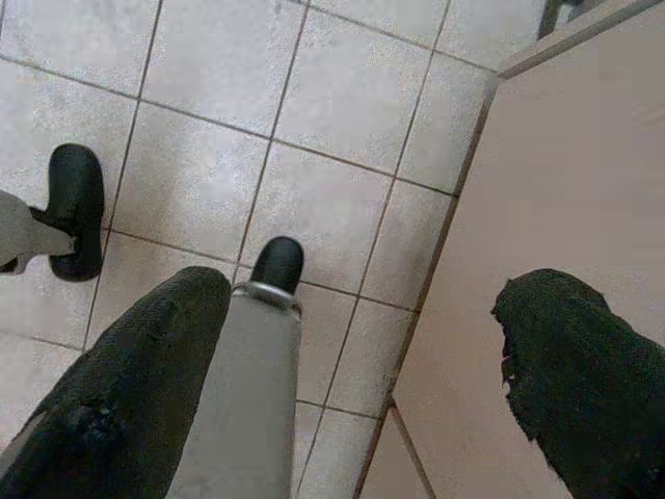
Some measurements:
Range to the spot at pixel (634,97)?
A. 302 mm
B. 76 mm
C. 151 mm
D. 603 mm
A
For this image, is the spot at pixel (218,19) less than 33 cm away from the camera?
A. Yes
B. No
B
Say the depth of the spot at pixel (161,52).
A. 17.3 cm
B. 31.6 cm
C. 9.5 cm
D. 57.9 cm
D
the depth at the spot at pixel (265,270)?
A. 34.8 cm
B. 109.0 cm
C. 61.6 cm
C
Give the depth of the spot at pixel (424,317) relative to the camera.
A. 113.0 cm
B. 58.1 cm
B
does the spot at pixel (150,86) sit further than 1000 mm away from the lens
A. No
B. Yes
A
